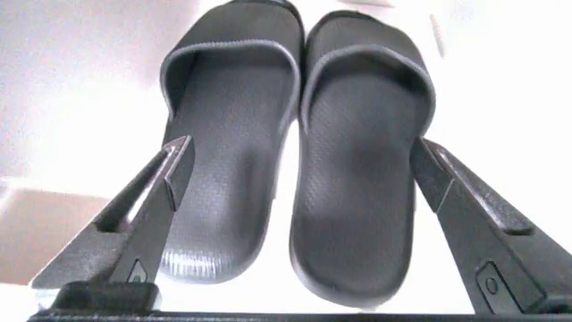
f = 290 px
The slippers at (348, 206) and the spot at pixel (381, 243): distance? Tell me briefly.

Approximately 2.4 cm.

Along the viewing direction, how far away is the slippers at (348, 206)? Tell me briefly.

14.7 cm.

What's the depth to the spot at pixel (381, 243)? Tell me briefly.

That's 14.2 cm.

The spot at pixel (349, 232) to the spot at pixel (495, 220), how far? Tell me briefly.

My estimate is 7.2 cm.

